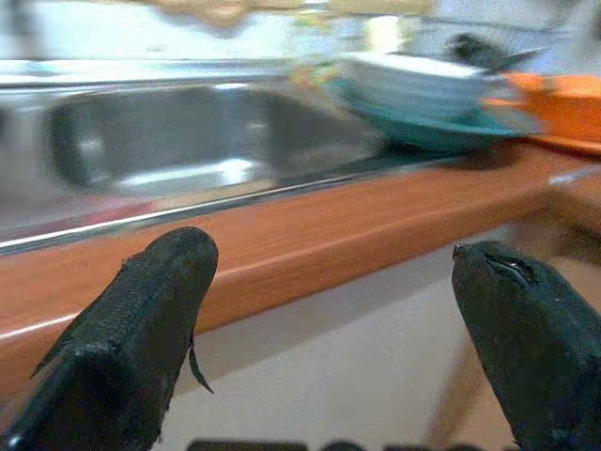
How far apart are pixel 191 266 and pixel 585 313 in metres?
0.077

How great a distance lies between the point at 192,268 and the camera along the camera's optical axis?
0.085m

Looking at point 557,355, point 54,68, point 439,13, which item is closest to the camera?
point 557,355

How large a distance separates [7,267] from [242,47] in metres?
0.630

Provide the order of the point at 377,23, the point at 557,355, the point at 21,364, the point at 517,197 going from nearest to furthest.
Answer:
the point at 557,355, the point at 21,364, the point at 517,197, the point at 377,23

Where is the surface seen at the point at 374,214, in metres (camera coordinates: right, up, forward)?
(0.051, 0.008, 0.274)

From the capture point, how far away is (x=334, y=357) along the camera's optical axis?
1.169 ft

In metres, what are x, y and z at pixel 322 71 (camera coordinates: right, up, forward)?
(0.034, 0.271, 0.666)

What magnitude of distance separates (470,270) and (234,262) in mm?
145

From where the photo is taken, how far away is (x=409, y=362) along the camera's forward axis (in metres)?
0.463

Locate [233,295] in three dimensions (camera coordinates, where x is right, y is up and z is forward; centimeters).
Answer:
(-3.8, -3.8, 20.8)

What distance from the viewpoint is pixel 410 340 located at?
43.1 centimetres

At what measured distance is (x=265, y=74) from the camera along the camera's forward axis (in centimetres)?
71.1

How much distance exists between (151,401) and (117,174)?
59.4cm

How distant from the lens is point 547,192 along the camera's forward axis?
1.203 ft

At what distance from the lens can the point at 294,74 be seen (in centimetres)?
67.2

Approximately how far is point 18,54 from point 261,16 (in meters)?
0.396

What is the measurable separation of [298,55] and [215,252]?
62.5 centimetres

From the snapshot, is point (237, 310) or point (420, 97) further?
point (420, 97)

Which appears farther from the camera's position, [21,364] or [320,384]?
[320,384]

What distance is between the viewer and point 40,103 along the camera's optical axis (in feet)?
1.649

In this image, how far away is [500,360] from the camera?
7.8 centimetres
